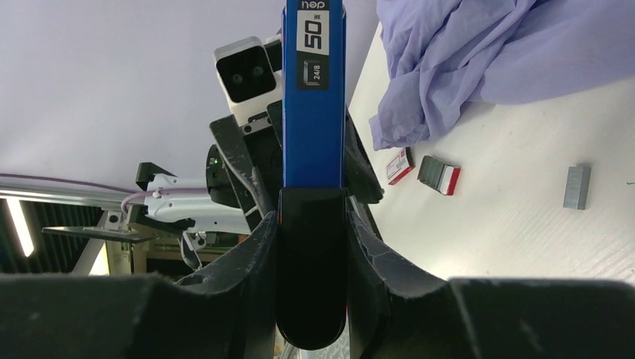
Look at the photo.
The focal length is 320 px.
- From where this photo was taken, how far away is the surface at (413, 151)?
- It's roughly 52.2 cm from the lens.
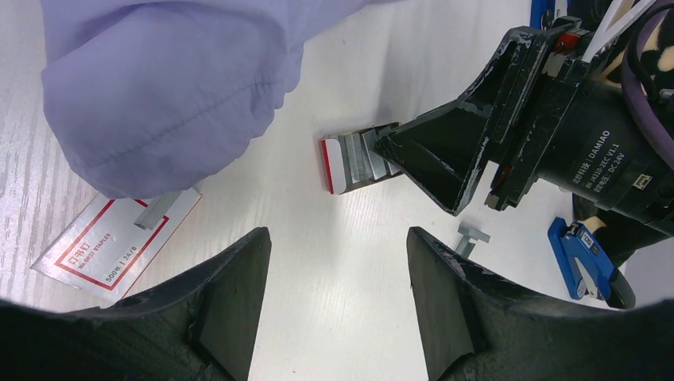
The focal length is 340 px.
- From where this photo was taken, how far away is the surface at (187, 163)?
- It's roughly 13.4 cm from the lens.
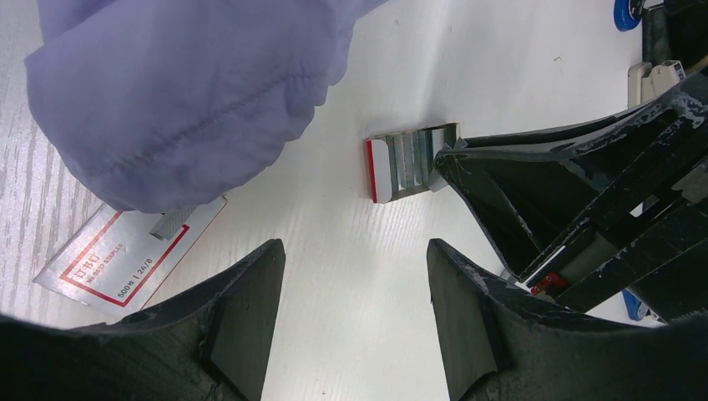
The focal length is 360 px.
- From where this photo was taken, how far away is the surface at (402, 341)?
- It's roughly 26.1 cm from the lens.
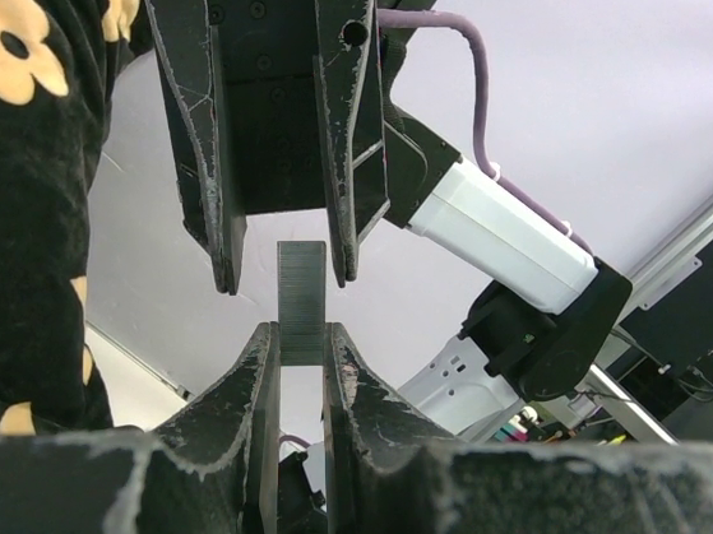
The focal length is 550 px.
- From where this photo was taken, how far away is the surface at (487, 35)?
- It's roughly 70.6 cm from the lens.
